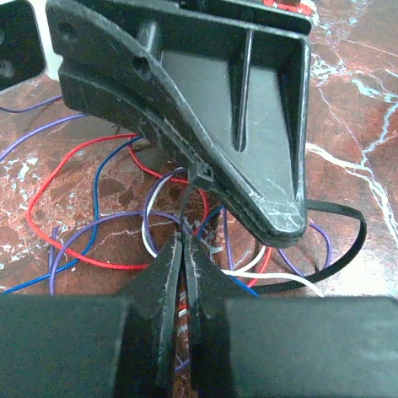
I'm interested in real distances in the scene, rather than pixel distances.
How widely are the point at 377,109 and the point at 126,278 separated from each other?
20.0 centimetres

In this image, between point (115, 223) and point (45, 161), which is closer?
point (115, 223)

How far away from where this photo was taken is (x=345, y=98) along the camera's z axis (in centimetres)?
23.6

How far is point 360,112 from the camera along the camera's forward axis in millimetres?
229

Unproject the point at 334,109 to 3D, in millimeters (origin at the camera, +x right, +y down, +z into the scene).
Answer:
(93, -61, 230)

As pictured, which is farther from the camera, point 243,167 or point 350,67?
point 350,67

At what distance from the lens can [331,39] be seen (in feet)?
0.909

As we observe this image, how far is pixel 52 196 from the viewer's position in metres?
0.187

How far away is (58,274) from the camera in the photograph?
161mm

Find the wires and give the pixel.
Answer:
(115, 215)

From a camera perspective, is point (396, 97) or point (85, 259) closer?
point (85, 259)

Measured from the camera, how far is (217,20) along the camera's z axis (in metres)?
0.127

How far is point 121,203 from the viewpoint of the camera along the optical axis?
18.5cm

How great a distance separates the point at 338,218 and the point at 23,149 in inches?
7.66

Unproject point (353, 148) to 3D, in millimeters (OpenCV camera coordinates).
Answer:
(96, -31, 211)

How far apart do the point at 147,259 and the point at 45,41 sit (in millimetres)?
119

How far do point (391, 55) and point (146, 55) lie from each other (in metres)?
0.232

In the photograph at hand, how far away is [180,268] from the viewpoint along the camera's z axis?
0.351 feet
